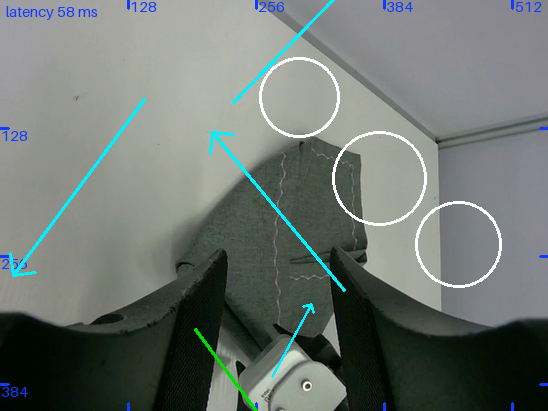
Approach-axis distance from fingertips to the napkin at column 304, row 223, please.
~18.6 centimetres
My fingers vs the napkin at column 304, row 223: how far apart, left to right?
right: 3.6 centimetres
